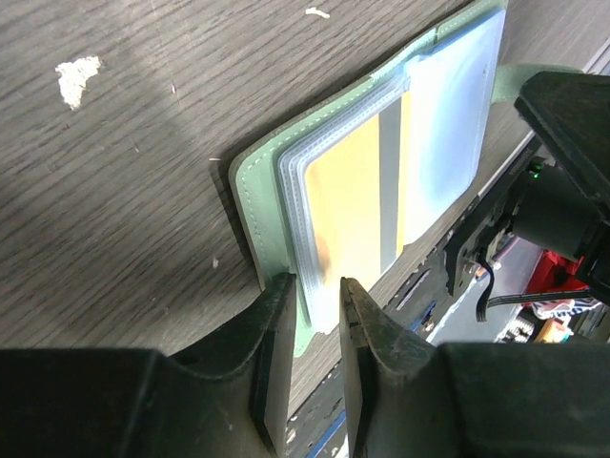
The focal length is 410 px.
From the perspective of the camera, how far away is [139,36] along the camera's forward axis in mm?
82

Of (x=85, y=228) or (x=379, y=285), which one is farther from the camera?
(x=379, y=285)

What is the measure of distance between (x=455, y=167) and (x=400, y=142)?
0.231 ft

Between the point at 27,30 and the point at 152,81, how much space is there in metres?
0.023

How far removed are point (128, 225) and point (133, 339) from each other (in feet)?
0.117

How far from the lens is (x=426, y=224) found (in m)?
0.220

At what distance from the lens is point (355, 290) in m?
0.120

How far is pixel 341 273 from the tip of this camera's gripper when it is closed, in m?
0.019

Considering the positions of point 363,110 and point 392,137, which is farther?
point 392,137

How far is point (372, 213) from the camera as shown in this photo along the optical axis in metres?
0.165

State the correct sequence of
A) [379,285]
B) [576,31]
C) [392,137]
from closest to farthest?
[392,137]
[379,285]
[576,31]

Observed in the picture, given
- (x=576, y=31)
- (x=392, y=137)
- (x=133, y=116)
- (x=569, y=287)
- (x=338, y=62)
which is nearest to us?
(x=133, y=116)

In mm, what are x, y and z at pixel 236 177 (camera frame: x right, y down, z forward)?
(-18, -14, 111)

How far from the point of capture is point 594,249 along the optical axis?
0.280 meters

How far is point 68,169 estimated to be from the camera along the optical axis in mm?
84

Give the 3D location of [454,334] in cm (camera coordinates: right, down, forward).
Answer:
(15.0, 10.6, 40.7)

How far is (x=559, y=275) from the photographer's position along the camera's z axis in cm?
65.2

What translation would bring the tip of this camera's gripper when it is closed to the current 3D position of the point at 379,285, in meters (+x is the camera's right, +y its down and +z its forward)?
(0.038, 0.012, 0.076)

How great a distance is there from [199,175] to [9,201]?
41 mm

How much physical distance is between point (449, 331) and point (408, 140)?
276mm

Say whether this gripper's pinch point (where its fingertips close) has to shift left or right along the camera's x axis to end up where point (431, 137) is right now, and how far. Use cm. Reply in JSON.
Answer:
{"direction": "right", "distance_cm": 5.2}

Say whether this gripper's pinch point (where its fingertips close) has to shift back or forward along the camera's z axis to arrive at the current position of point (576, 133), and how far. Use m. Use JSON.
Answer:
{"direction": "forward", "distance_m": 0.022}

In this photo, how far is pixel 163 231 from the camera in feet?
0.351

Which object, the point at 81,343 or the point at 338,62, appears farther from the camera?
the point at 338,62

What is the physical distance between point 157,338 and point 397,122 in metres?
0.109

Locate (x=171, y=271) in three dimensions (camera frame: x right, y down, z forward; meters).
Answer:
(-0.037, 0.012, 0.115)

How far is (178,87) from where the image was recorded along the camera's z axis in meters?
0.093
